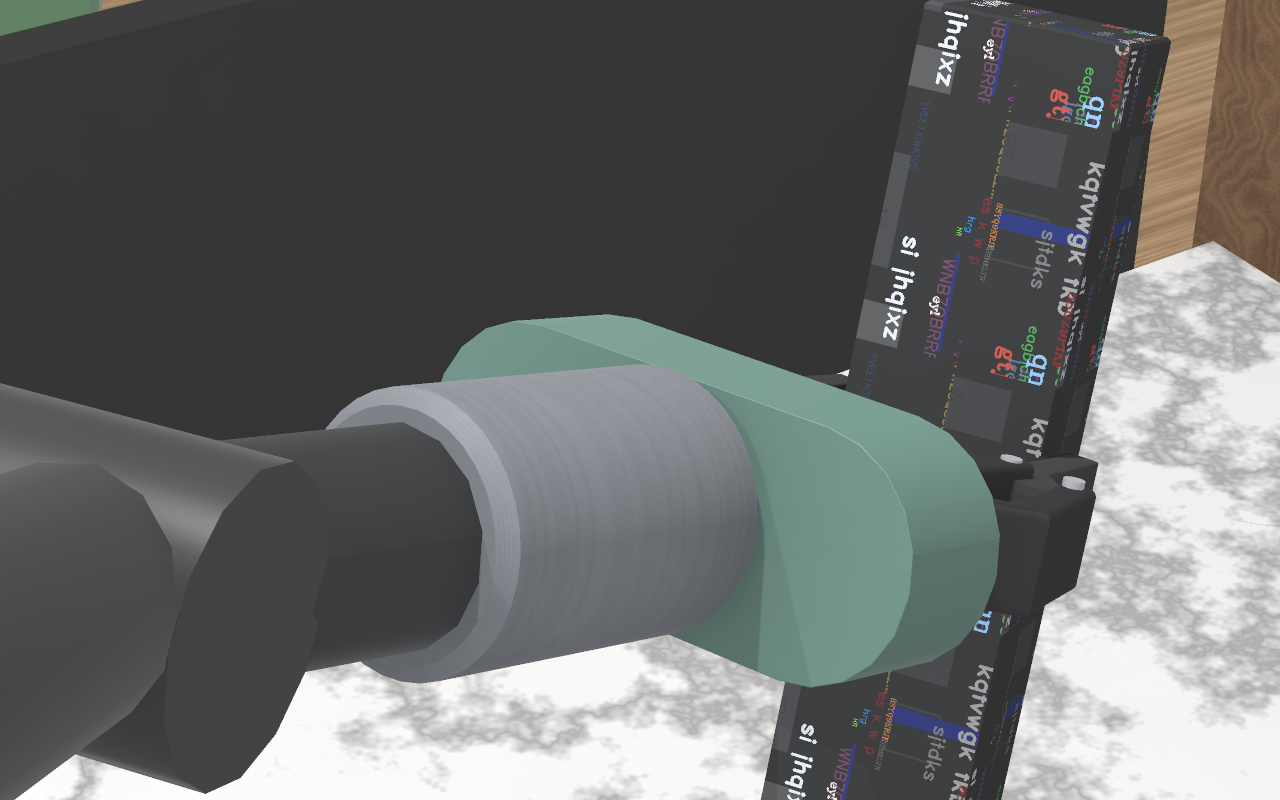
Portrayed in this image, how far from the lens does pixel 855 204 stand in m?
1.312

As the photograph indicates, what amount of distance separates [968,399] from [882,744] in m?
0.079

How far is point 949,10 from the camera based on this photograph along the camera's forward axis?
651 millimetres

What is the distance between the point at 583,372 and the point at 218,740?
12.7cm

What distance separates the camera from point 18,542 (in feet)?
1.279

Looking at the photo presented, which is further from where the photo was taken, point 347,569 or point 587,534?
point 587,534

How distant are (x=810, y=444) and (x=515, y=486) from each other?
0.233ft

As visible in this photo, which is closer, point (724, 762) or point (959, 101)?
point (959, 101)

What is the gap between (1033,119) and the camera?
64.8cm

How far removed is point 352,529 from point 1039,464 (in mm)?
194

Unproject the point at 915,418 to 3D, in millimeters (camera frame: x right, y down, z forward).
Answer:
(52, 4, 596)

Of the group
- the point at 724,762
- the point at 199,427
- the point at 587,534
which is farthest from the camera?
the point at 199,427

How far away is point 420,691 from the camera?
42.53 inches

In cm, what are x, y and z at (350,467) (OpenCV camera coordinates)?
(-4.7, 1.1, 51.4)

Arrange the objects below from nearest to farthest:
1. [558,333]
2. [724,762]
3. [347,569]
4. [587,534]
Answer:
[347,569], [587,534], [558,333], [724,762]

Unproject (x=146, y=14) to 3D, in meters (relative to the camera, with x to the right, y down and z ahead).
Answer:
(-0.170, -0.133, 1.082)

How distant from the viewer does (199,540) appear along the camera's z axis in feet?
1.501

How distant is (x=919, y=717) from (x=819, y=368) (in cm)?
67.8

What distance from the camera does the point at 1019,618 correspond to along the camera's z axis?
68.0 cm

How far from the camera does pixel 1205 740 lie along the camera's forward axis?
106.8cm

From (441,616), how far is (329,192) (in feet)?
2.096

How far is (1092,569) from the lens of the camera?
114.9 cm
